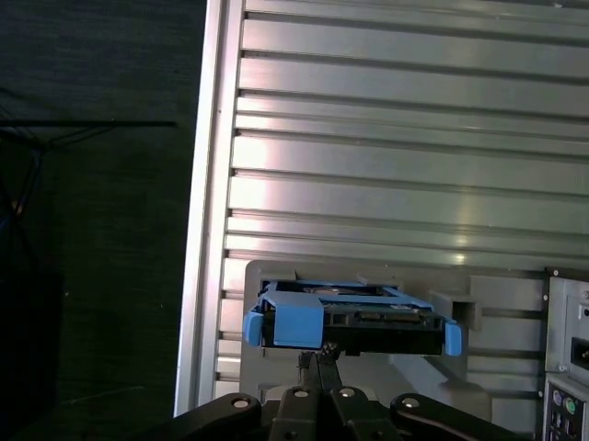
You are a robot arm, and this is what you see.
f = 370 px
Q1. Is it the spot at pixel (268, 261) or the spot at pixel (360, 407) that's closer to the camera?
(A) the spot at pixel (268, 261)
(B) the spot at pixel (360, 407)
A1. (B) the spot at pixel (360, 407)

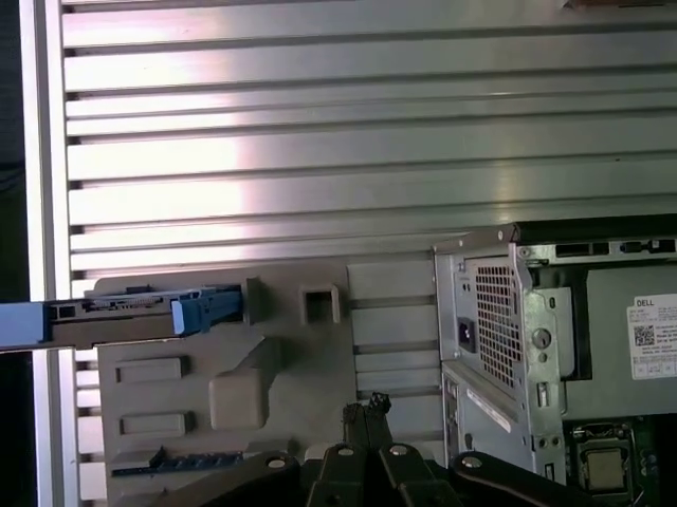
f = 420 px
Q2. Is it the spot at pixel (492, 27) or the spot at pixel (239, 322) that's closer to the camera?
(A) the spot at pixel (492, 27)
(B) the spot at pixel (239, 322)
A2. (B) the spot at pixel (239, 322)

